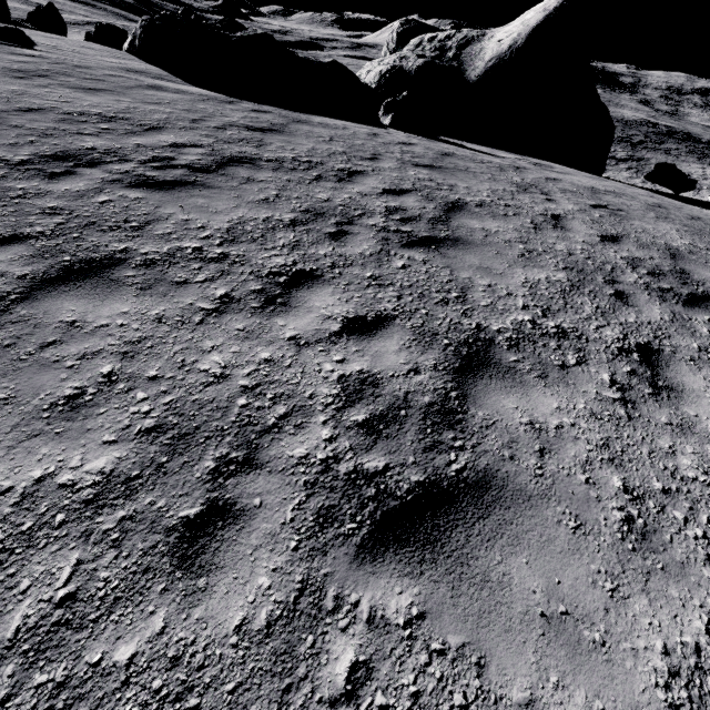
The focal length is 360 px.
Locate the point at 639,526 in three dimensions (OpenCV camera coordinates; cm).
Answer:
(202, 122, 252)

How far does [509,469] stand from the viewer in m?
2.71

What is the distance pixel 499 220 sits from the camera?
255 inches

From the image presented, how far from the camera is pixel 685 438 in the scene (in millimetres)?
3203

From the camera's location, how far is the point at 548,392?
3.39 metres

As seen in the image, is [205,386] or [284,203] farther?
[284,203]

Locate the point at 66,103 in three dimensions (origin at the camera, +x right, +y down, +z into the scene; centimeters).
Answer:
(-598, -520, 734)

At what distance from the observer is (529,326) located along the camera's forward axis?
13.6 feet

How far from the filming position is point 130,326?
321cm

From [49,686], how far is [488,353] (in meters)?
3.77

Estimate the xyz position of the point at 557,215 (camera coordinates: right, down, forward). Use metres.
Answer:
(4.09, -2.81, 7.17)

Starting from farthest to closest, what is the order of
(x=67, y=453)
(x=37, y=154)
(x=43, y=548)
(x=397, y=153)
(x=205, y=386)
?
(x=397, y=153), (x=37, y=154), (x=205, y=386), (x=67, y=453), (x=43, y=548)

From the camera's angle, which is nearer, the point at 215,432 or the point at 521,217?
the point at 215,432

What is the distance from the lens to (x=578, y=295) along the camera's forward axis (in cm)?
487

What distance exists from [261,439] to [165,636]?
1164 mm

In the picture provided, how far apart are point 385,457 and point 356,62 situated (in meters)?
76.8

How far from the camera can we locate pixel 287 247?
462 centimetres

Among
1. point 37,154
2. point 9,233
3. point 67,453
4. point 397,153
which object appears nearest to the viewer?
point 67,453

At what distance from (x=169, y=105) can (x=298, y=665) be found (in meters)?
11.0

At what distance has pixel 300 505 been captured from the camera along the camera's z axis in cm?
230

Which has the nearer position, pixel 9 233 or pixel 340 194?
pixel 9 233

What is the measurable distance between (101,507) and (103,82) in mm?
11579

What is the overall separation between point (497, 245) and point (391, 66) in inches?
710
